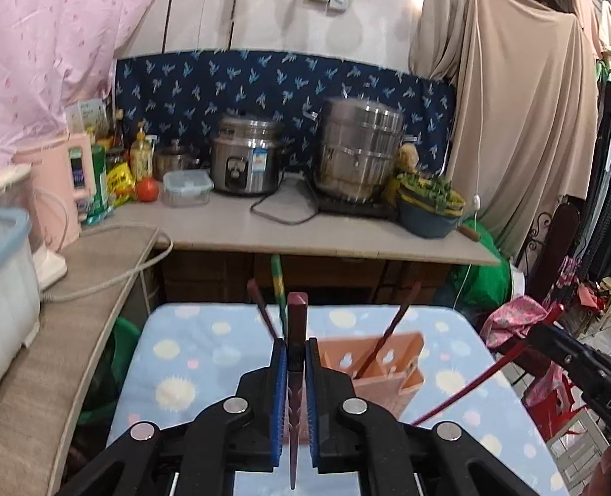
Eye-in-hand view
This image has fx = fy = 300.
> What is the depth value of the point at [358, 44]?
Approximately 1124 millimeters.
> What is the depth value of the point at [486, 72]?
Approximately 970 millimeters.
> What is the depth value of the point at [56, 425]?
Approximately 221 millimeters.
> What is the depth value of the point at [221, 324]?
Approximately 527 millimeters.
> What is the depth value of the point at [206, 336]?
Approximately 496 millimeters.
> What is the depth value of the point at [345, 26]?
Approximately 1074 millimeters.
